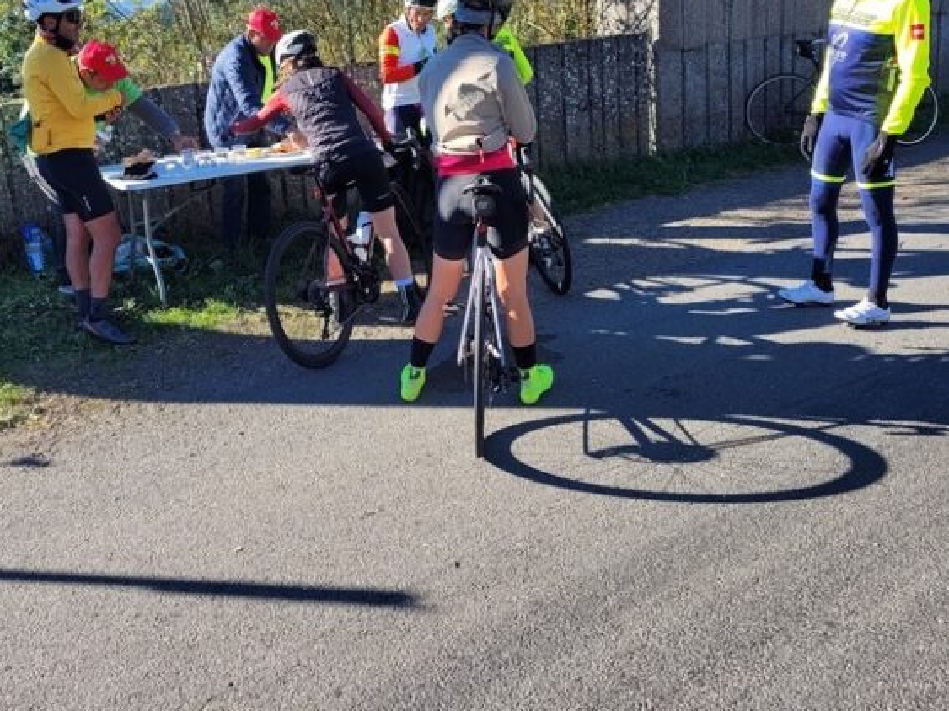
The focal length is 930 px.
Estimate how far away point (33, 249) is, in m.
6.523
